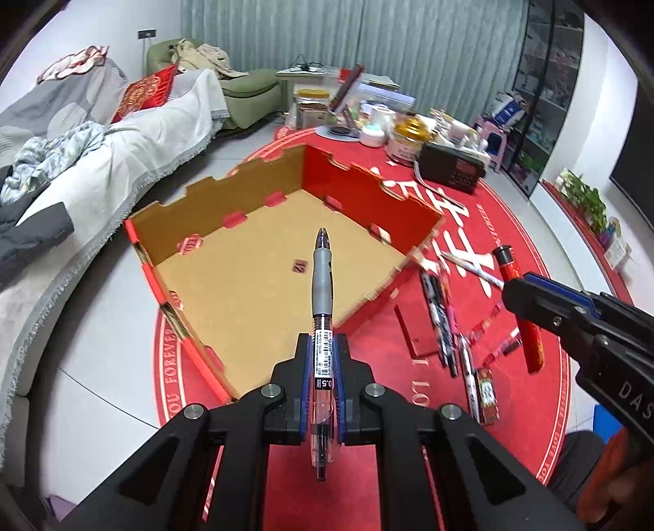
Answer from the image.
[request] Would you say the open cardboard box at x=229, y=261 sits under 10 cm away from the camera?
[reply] no
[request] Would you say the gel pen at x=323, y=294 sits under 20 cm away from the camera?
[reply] yes
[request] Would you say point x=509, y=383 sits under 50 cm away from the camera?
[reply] yes
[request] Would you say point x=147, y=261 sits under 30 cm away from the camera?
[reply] yes
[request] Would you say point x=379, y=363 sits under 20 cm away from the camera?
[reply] no
